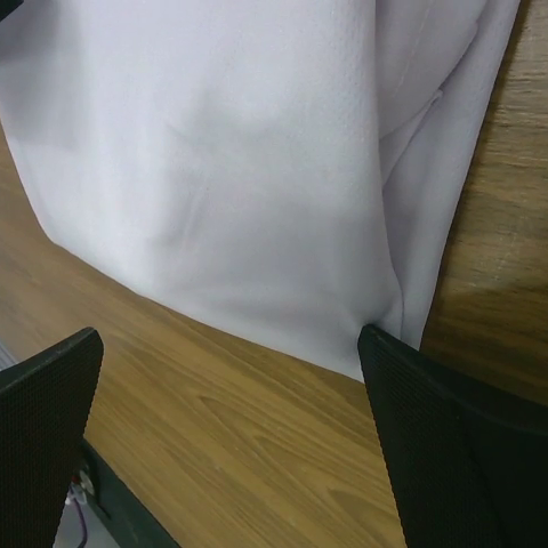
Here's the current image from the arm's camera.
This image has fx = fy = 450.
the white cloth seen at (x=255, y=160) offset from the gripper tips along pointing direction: 0.024 m
